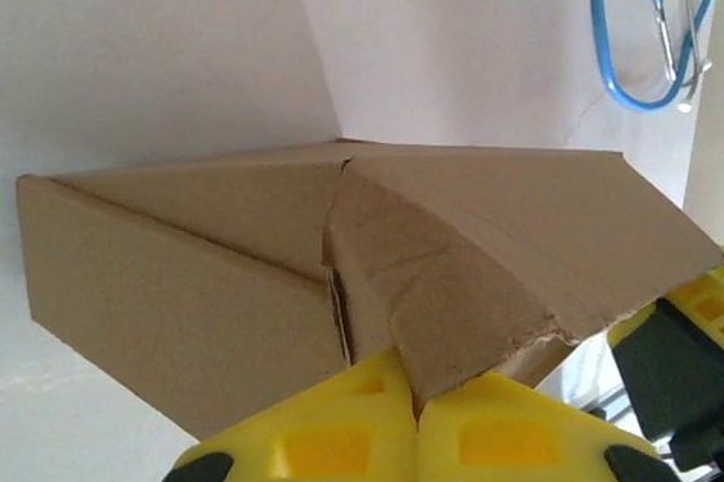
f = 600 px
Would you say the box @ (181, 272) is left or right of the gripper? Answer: Left, judging by the image.
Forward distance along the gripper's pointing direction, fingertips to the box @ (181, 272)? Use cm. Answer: 4.3 cm or so.
